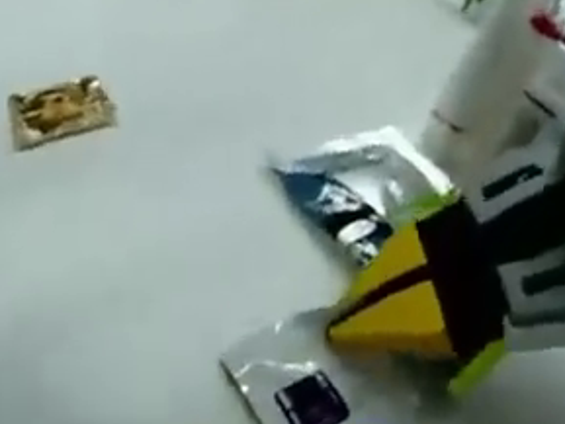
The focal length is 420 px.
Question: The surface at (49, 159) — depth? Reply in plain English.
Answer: The camera depth at the surface at (49, 159) is 19.8 cm.

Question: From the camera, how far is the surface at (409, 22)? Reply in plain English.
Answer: From where the picture was taken, the surface at (409, 22) is about 62.2 cm away.

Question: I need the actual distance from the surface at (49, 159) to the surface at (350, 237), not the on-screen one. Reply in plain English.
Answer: As the crow flies, the surface at (49, 159) to the surface at (350, 237) is 16.5 cm.

